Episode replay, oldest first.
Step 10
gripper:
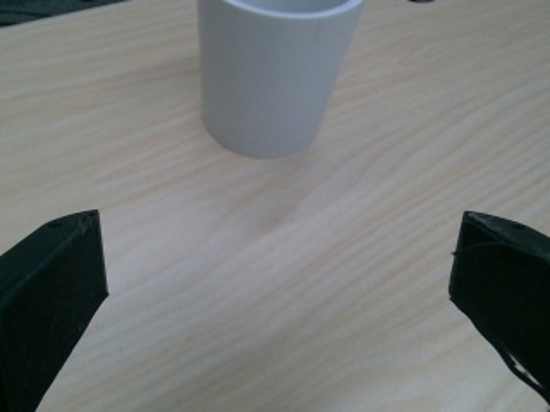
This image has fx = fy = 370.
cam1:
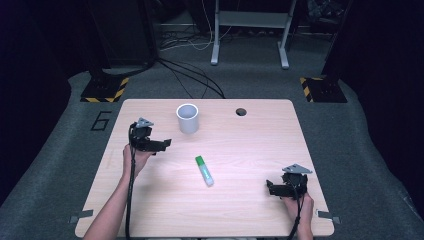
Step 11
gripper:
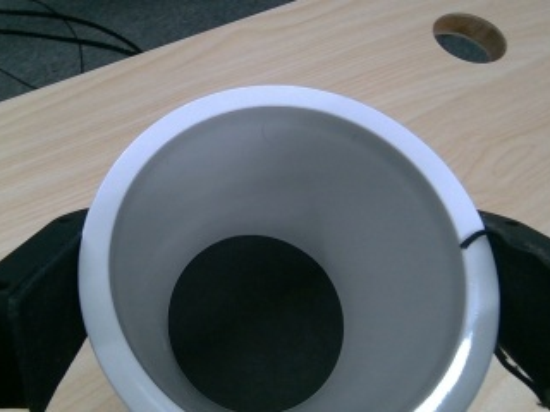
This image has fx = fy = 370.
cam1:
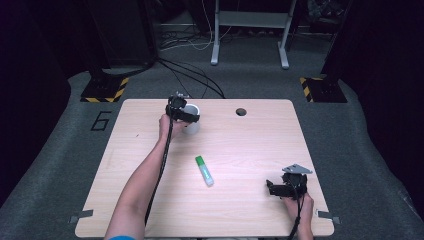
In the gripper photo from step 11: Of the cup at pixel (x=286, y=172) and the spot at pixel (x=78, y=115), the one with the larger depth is the spot at pixel (x=78, y=115).
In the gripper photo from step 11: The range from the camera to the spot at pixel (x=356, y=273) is 123 mm.
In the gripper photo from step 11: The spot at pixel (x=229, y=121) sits 94 mm from the camera.
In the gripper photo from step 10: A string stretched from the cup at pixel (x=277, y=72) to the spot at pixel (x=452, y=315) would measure 154 mm.
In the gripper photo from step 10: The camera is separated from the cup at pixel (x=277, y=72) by 188 mm.
